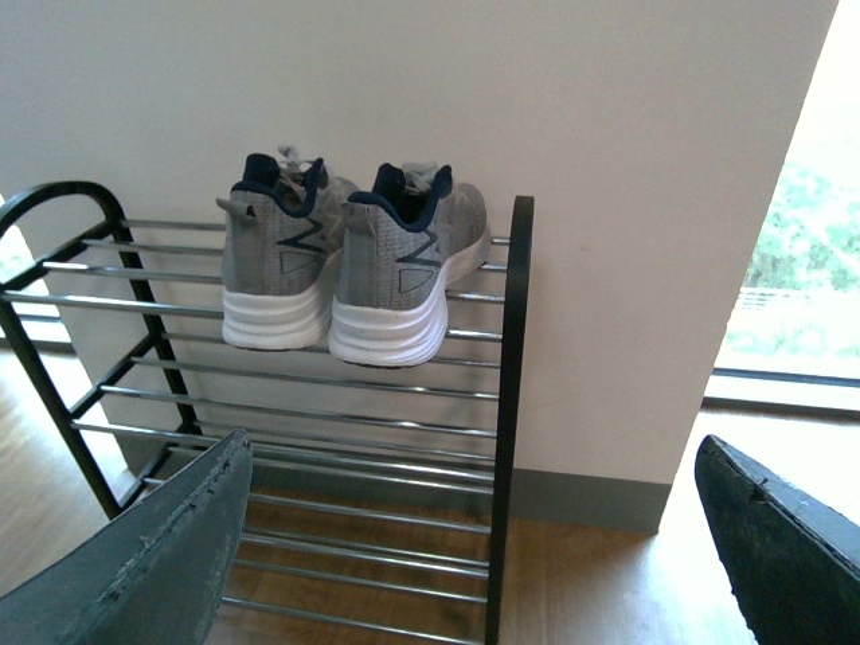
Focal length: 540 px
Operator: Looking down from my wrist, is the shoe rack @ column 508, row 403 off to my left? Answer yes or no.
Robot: no
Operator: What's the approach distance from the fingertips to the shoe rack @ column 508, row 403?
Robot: About 282 millimetres, forward only.
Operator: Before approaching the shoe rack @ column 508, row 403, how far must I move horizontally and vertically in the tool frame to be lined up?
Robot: Go 57 millimetres right and 209 millimetres down.
